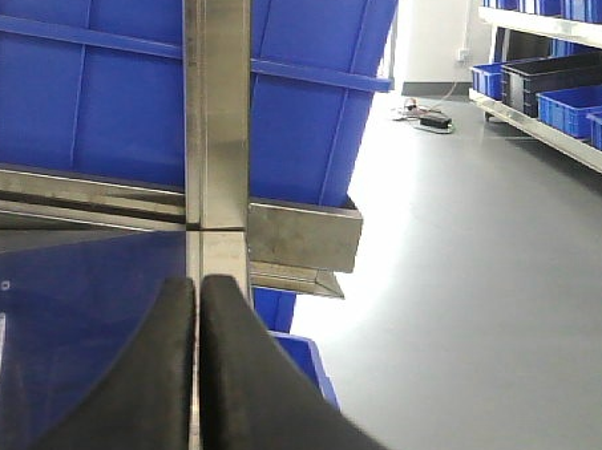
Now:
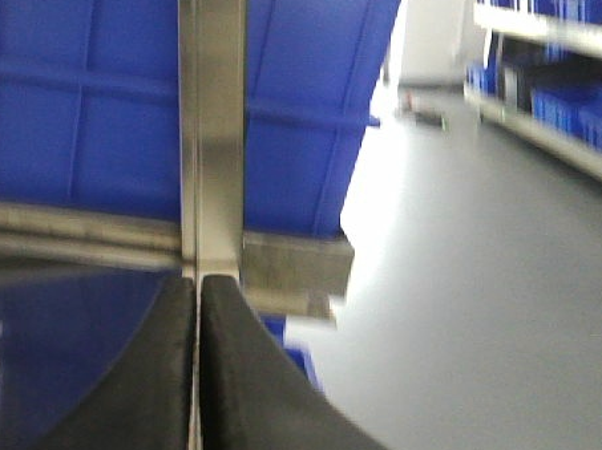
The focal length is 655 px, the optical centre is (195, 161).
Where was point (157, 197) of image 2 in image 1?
[160, 162]
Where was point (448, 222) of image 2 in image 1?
[454, 220]
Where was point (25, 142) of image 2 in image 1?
[27, 104]
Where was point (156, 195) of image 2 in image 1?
[159, 161]
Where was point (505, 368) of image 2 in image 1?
[513, 363]
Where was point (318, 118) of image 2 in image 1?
[326, 79]
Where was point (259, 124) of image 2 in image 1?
[265, 84]
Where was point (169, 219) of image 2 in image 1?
[173, 185]
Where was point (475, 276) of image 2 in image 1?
[481, 273]
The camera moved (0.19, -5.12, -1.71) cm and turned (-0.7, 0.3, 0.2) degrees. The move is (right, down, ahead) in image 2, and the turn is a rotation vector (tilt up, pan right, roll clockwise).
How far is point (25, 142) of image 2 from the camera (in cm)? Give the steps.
Match in image 1: (27, 104)
Lens distortion: small
Corrected for the turn = (27, 104) rotated by (0.7, -0.3, -0.2) degrees = (23, 96)
Disparity in y = 96 - 142 = -46 px
Pixels from centre = 96 - 161 = -65 px
Depth = (focal length · move down - pixels from centre · move ahead) / disparity = (655 · (-5.12) - (-65) · (-1.71)) / (-46) = (-3353.6 - 111.15) / (-46) = -3464.75 / (-46) = 75.3 cm
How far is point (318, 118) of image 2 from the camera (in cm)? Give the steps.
Match in image 1: (326, 79)
Lens distortion: small
Corrected for the turn = (326, 79) rotated by (0.7, -0.3, -0.2) degrees = (322, 70)
Disparity in y = 70 - 118 = -48 px
Pixels from centre = 70 - 161 = -91 px
Depth = (focal length · move down - pixels from centre · move ahead) / disparity = (655 · (-5.12) - (-91) · (-1.71)) / (-48) = (-3353.6 - 155.61) / (-48) = -3509.21 / (-48) = 73.1 cm
